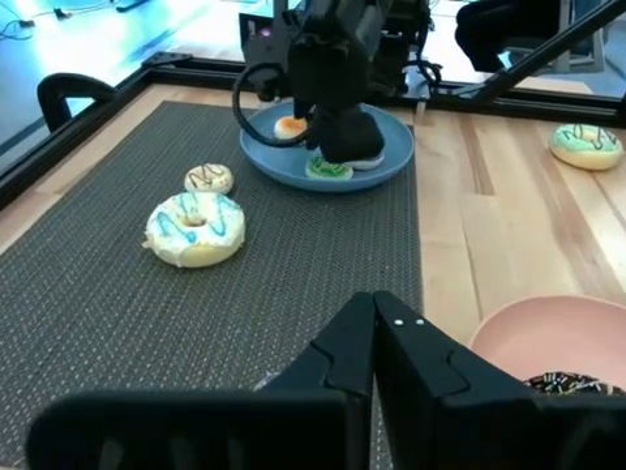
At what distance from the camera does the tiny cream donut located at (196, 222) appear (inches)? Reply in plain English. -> The distance from the camera to the tiny cream donut located at (196, 222) is 14.5 inches.
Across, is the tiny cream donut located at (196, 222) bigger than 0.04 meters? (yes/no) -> yes
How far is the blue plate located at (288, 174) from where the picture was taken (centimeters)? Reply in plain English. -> The distance from the camera to the blue plate located at (288, 174) is 43.0 centimeters.
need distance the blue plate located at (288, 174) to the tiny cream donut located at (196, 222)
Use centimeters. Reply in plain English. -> The direct distance between the blue plate located at (288, 174) and the tiny cream donut located at (196, 222) works out to 10.9 centimeters.
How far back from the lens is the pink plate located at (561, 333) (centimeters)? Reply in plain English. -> Looking through the camera, the pink plate located at (561, 333) is about 31.4 centimeters away.
